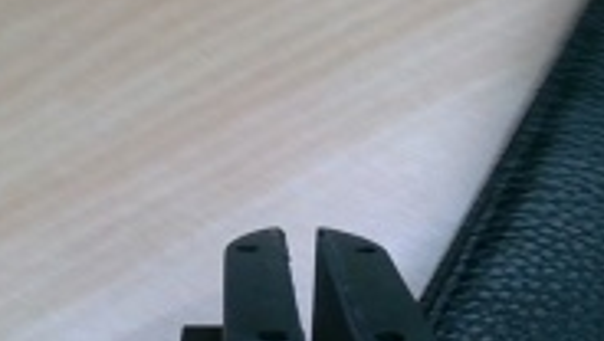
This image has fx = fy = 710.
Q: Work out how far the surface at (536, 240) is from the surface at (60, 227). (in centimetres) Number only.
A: 8.4
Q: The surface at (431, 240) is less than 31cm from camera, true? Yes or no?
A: Yes.
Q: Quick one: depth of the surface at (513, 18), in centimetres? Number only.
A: 17.7
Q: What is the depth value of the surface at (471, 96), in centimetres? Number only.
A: 16.0
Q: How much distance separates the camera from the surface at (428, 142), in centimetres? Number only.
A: 15.1
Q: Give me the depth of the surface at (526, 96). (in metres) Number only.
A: 0.160
